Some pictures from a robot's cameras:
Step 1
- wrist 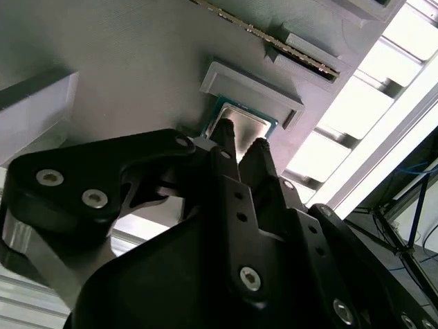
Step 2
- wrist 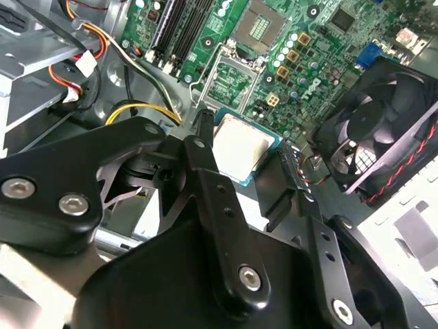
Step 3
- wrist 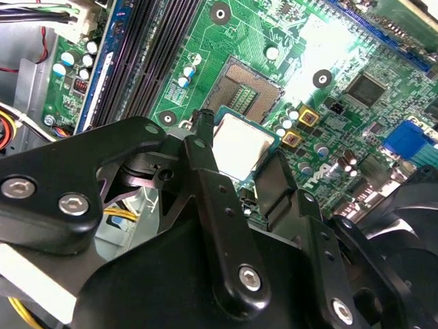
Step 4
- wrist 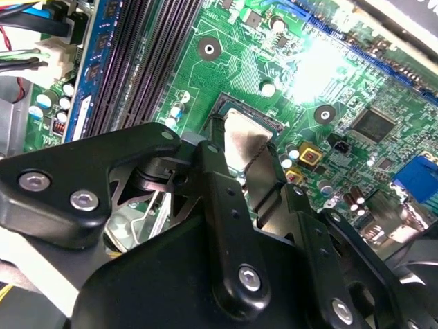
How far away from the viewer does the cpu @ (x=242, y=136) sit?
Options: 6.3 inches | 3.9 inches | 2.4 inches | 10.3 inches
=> 6.3 inches
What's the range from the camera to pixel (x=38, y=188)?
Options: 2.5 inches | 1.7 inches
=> 2.5 inches
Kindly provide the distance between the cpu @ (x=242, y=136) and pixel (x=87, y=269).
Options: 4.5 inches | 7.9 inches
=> 4.5 inches
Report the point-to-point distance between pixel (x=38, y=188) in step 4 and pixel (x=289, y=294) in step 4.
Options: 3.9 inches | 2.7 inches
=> 2.7 inches
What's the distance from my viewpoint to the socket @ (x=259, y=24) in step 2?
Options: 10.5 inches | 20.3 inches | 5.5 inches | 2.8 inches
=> 10.5 inches
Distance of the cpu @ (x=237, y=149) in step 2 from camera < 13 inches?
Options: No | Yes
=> Yes
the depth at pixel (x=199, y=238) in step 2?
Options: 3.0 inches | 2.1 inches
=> 3.0 inches
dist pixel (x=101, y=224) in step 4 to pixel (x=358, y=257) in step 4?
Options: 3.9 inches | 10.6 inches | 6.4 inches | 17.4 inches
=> 3.9 inches
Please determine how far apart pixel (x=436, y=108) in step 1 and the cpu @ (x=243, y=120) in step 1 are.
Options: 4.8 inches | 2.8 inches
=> 4.8 inches
